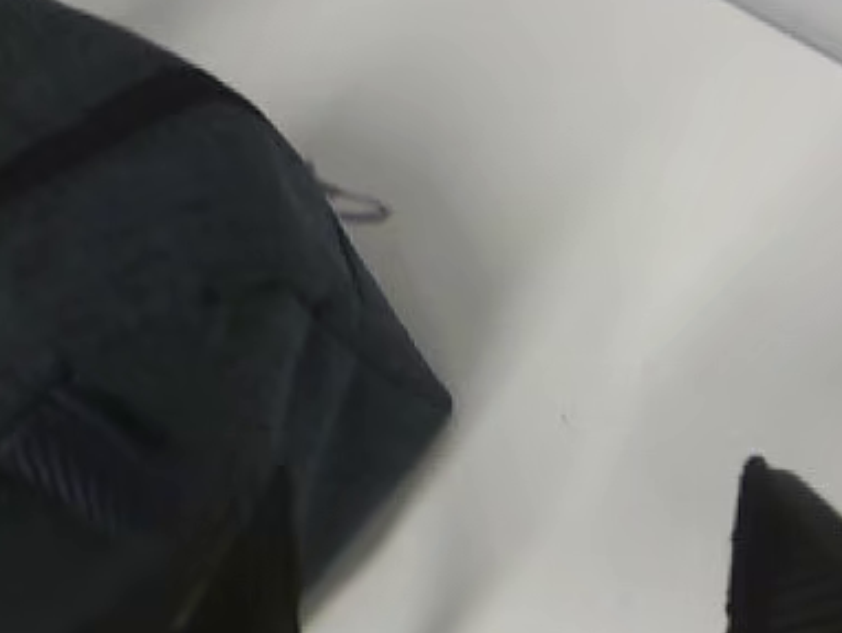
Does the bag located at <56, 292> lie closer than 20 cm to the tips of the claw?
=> Yes
